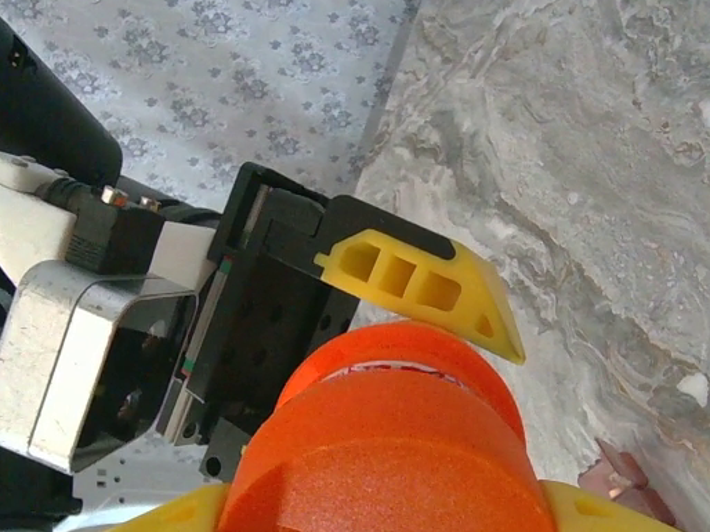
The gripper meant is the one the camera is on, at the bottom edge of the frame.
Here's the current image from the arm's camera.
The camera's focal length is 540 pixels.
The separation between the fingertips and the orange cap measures 2.0 centimetres.
